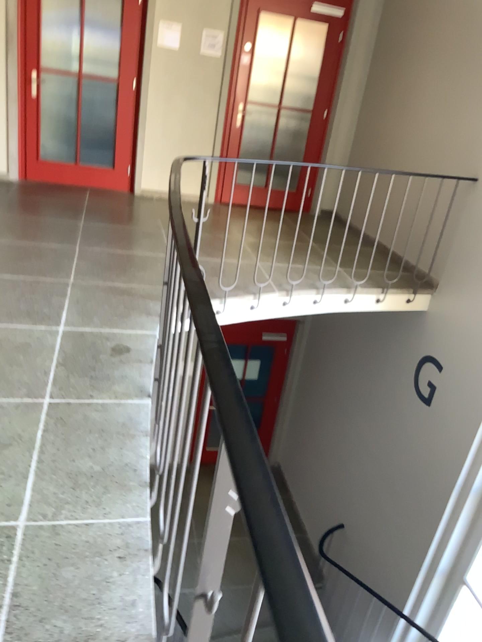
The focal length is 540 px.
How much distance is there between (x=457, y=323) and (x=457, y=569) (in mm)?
1949

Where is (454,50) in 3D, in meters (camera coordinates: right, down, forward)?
(1.69, -2.15, 4.30)

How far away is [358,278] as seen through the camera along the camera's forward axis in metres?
4.21

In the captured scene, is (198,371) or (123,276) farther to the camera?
(123,276)

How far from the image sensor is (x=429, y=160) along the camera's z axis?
177 inches

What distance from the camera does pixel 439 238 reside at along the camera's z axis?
4402 millimetres

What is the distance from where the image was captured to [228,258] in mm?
4348

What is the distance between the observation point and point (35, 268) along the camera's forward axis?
139 inches

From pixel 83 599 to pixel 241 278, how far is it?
2.82 m

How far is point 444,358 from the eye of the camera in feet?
14.1

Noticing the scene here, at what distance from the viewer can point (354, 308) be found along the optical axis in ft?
13.9

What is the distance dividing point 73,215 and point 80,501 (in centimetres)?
344

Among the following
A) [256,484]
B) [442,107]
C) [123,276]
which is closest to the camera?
[256,484]

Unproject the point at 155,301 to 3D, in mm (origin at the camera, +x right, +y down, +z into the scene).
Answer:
(-540, -114, 3365)

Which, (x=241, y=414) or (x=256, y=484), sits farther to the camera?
(x=241, y=414)

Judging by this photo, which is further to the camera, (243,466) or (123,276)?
(123,276)

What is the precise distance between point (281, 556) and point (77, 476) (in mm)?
1466

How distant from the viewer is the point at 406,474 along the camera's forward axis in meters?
4.69

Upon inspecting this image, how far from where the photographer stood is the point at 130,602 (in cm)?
148

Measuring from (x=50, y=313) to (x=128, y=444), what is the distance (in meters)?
1.20

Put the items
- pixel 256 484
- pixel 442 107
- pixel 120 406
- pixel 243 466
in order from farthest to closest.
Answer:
pixel 442 107, pixel 120 406, pixel 243 466, pixel 256 484

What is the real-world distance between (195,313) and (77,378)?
1483 millimetres

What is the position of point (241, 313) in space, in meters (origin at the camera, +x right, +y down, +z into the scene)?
(-0.01, -0.04, 3.79)
